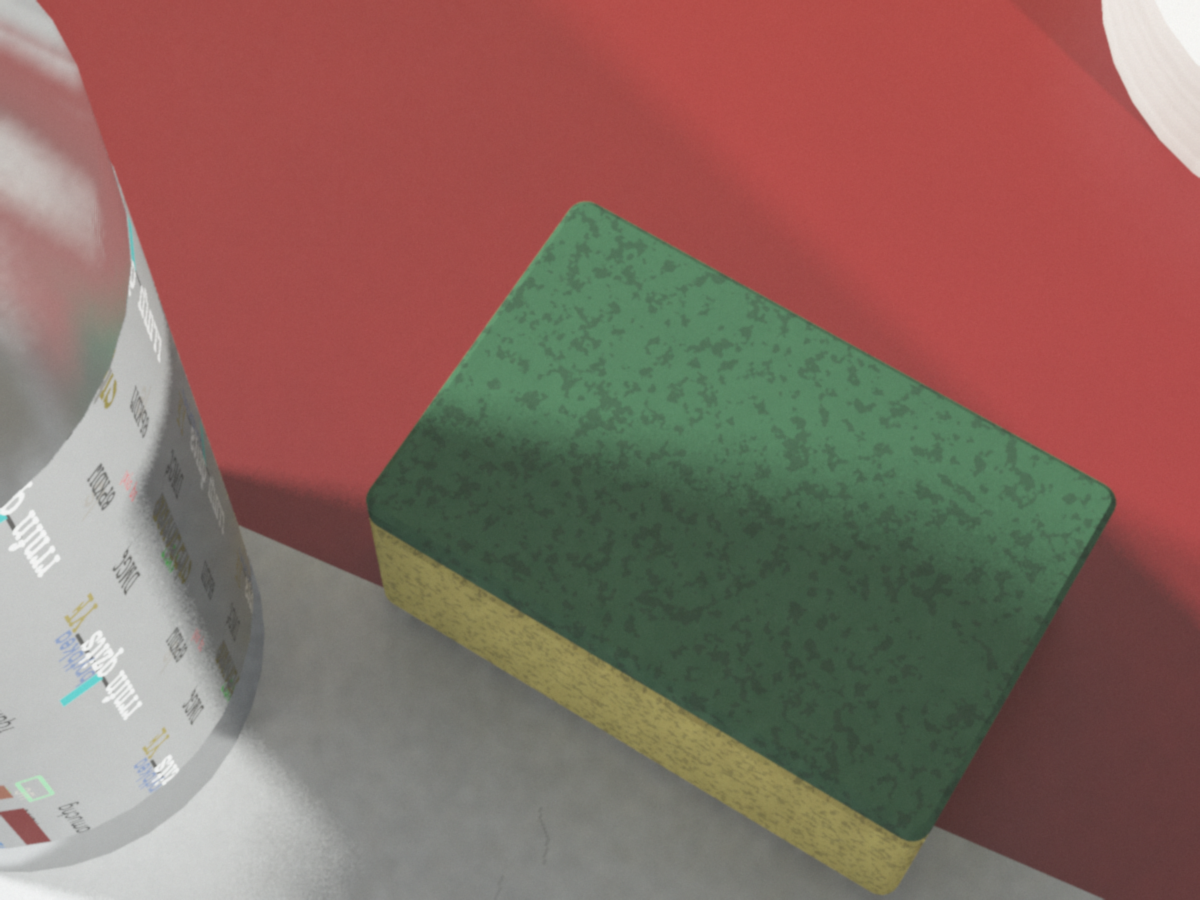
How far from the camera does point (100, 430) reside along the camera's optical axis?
24.5 cm

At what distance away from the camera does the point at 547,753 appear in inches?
13.80

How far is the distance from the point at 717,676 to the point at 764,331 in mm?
53

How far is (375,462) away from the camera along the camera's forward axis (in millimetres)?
370

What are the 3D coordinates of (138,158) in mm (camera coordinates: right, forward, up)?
(-78, 391, 49)

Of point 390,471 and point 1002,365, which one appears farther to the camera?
point 1002,365

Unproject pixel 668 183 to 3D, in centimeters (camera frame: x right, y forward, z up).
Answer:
(1.2, 39.1, 4.5)

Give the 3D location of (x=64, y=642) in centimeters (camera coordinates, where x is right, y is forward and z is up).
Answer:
(-6.2, 27.1, -2.2)

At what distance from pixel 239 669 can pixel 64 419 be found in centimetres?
10.8

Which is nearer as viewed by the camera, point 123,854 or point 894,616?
point 894,616

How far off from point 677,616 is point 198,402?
0.098m

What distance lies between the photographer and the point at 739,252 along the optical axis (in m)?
0.386

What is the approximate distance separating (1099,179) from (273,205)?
139 mm

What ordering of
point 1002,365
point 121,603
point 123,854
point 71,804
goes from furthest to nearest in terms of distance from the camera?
point 1002,365 > point 123,854 > point 71,804 > point 121,603

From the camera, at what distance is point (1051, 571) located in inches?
12.64

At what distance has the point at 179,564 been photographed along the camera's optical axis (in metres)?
0.290

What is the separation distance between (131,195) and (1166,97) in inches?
6.82

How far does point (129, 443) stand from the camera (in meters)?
0.256

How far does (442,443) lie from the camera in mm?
327

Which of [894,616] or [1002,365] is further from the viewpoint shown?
[1002,365]

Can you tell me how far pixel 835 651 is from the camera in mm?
316

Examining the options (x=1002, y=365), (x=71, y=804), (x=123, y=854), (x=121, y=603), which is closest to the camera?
(x=121, y=603)

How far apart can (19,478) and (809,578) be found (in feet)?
0.405
